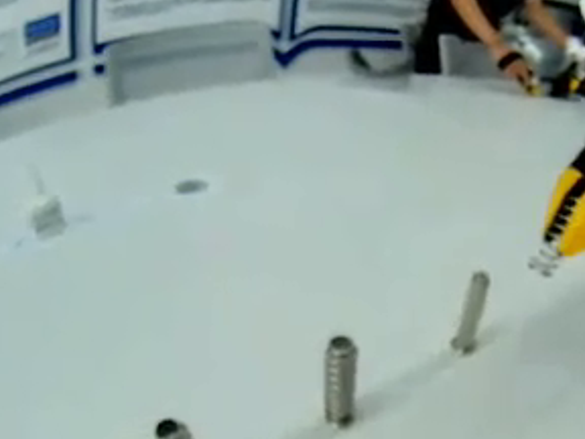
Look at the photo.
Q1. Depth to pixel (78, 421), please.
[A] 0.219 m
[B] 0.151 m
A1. [A]

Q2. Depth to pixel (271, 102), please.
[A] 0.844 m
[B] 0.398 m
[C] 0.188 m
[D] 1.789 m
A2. [A]

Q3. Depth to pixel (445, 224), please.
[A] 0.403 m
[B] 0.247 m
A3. [A]

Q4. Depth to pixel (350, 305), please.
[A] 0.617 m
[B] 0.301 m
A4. [B]

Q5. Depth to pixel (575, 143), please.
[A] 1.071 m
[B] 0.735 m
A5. [B]

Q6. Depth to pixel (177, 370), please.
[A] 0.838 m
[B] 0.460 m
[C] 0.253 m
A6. [C]

